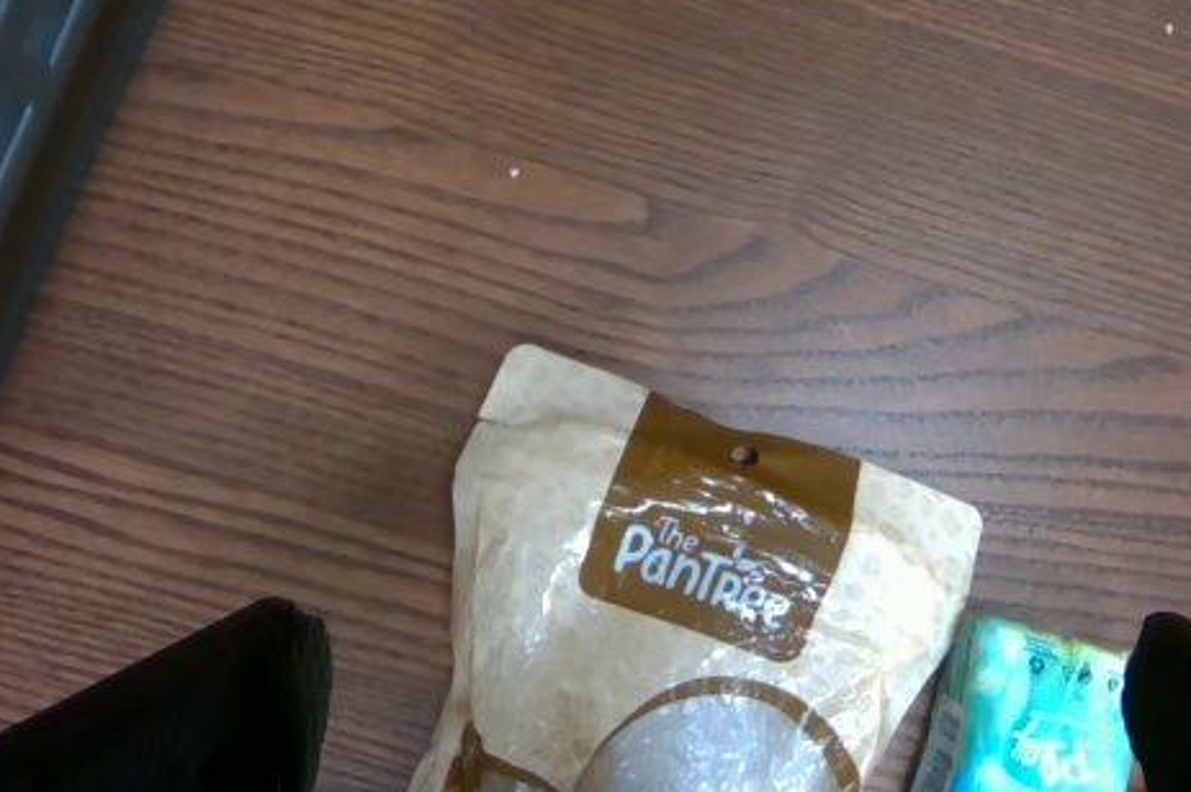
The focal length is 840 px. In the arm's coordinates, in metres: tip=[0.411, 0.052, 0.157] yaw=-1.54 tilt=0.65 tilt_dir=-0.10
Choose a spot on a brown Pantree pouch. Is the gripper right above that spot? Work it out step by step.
Brown Pantree pouch: pixel (713, 574)
Where the gripper would land: (664, 568)
Gap right in the picture ≈ 0.014 m
Gap up in the picture ≈ -0.001 m
Picture right, in the arm's axes = (cos(yaw), sin(yaw)) = (cos(-1.54), sin(-1.54)) = (0.031, -1.000)
Picture up, in the arm's axes = (-sin(yaw), cos(yaw)) = (1.000, 0.031)
Move = gap right × picture right + gap up × picture up = 0.014 × (0.031, -1.000) + (-0.001) × (1.000, 0.031) = (-0.001, -0.014) m
Target = tip + move = (0.411, 0.052) + (-0.001, -0.014) = (0.410, 0.038) m
Distance to move = √((-0.001)² + (-0.014)²) = 0.014 m
Lined up (within 0.02 m)? 0.014 < 0.02, so yes
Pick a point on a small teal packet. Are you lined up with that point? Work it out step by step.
Small teal packet: pixel (1030, 754)
Where the gripper would land: (664, 568)
Gap right in the picture ≈ 0.103 m
Gap up in the picture ≈ -0.050 m
Picture right, in the arm's axes = (cos(yaw), sin(yaw)) = (cos(-1.54), sin(-1.54)) = (0.031, -1.000)
Picture up, in the arm's axes = (-sin(yaw), cos(yaw)) = (1.000, 0.031)
Move = gap right × picture right + gap up × picture up = 0.103 × (0.031, -1.000) + (-0.050) × (1.000, 0.031) = (-0.047, -0.105) m
Target = tip + move = (0.411, 0.052) + (-0.047, -0.105) = (0.364, -0.053) m
Distance to move = √((-0.047)² + (-0.105)²) = 0.115 m
Lined up (within 0.02 m)? 0.115 ≥ 0.02, so no
